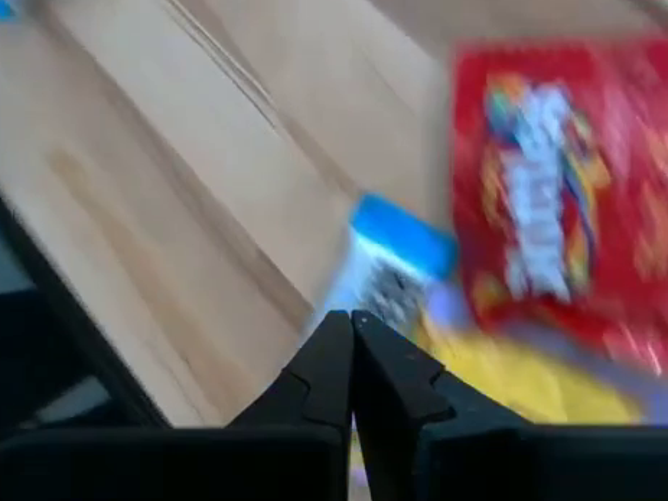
depth reading for the point at <559, 87> ... 12.4 centimeters.
range the point at <406, 311> to the red packet located at <590, 192> ... 6.0 centimeters.
camera range to the red packet located at <590, 192> ... 11.9 centimeters.
the point at <569, 253> camera depth ... 12.0 centimeters.
the point at <427, 210> depth ... 14.9 centimeters.
measured depth of the point at <119, 358> ... 21.7 centimeters.
